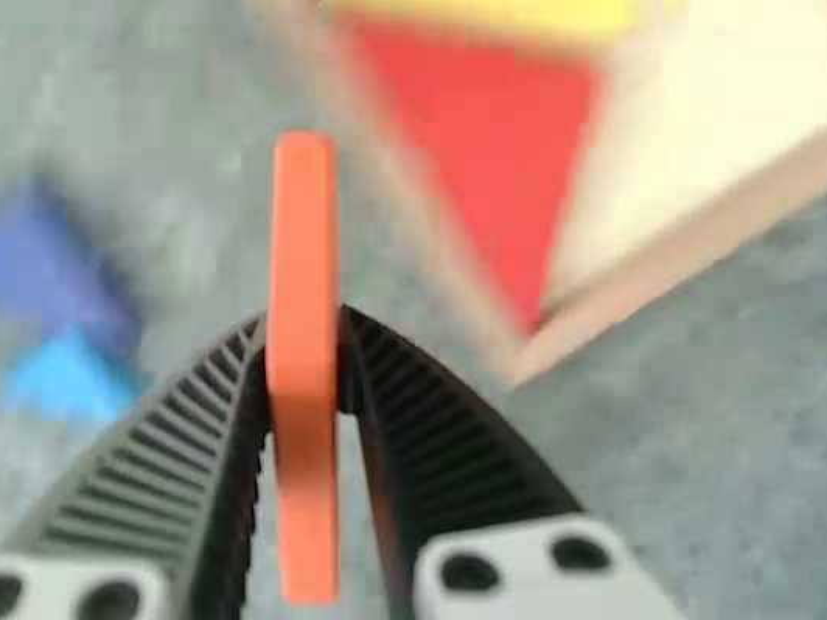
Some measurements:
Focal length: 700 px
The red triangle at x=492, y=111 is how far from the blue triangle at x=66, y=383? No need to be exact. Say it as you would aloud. One hundred thirty millimetres
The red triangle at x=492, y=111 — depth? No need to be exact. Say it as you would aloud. One hundred fifty-nine millimetres
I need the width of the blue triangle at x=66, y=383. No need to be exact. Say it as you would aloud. Thirty-two millimetres
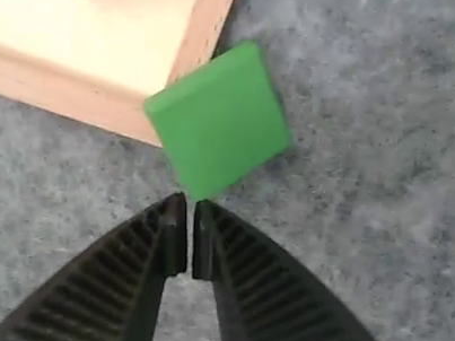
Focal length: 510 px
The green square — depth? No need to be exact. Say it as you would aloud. One hundred forty-six millimetres
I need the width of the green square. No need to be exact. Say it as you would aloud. Thirty-six millimetres
